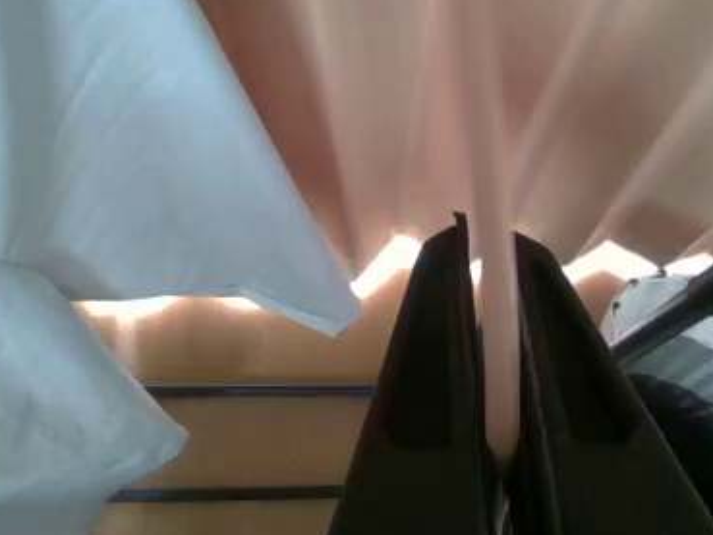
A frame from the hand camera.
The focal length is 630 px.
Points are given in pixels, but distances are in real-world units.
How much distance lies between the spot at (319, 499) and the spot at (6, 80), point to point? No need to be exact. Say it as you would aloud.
eighty-two centimetres
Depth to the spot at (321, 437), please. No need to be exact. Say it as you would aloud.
ninety-nine centimetres
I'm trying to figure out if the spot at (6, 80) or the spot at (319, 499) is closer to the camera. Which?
the spot at (6, 80)
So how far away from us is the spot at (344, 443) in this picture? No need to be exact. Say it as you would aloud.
ninety-nine centimetres
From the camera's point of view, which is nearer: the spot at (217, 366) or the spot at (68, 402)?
the spot at (68, 402)
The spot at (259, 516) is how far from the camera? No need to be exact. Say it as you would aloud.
ninety-five centimetres
